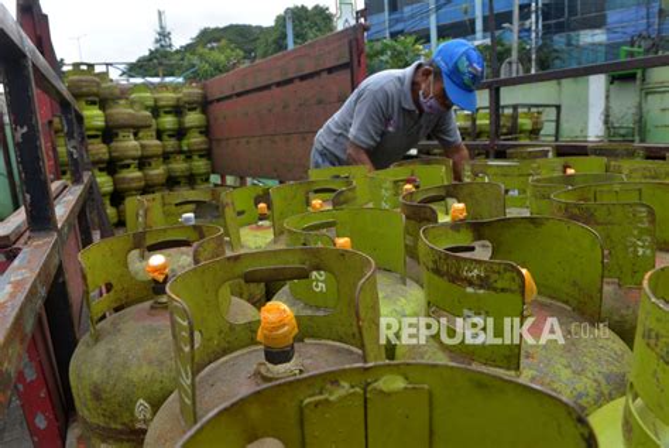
Q: What's the man's width?
(A) 0.48 meters
(B) 1.05 meters
A: A
Q: From end to end, how long is the blue baseball cap located at (x=460, y=71)?
(A) 0.25 meters
(B) 0.43 meters
A: A
Q: What is the distance between the camera and the blue baseball cap located at (x=460, y=71)?
(A) 14.23 meters
(B) 2.73 meters
(C) 4.74 meters
(D) 8.21 meters
A: B
Q: width check, the blue baseball cap located at (x=460, y=71) vs 0.07 meters: is it wider
(A) No
(B) Yes
A: B
